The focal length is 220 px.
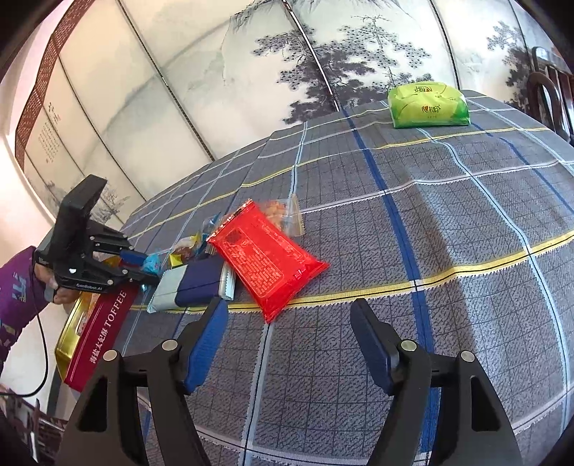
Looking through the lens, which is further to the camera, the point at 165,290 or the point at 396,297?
the point at 165,290

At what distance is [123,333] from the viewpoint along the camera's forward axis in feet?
0.718

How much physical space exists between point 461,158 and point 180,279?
0.343 metres

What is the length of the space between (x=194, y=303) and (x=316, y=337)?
0.403 feet

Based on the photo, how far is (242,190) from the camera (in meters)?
0.337

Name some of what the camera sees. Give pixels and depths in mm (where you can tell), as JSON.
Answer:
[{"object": "red packet", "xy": [267, 259], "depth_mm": 174}, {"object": "red TOFFEE tin", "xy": [100, 333]}, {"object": "green tissue pack", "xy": [428, 104], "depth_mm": 229}, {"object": "painted folding screen", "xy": [251, 72], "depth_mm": 524}]

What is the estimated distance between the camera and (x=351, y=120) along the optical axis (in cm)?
38.9

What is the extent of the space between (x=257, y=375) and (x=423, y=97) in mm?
397

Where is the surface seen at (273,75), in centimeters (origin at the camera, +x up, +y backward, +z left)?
(51.0, -52.9, 4.5)

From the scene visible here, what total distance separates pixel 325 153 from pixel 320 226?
0.170 m

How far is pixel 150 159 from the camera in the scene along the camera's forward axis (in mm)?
778

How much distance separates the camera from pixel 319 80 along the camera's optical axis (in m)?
0.525

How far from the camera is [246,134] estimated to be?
0.690m

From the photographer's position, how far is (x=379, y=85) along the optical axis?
510 mm

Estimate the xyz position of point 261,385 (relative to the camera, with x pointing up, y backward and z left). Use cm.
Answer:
(-9.1, -11.8, 1.7)

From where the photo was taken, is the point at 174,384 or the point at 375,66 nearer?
the point at 174,384

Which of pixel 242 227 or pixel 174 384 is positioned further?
pixel 242 227

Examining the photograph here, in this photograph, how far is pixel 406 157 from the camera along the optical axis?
8.72 inches
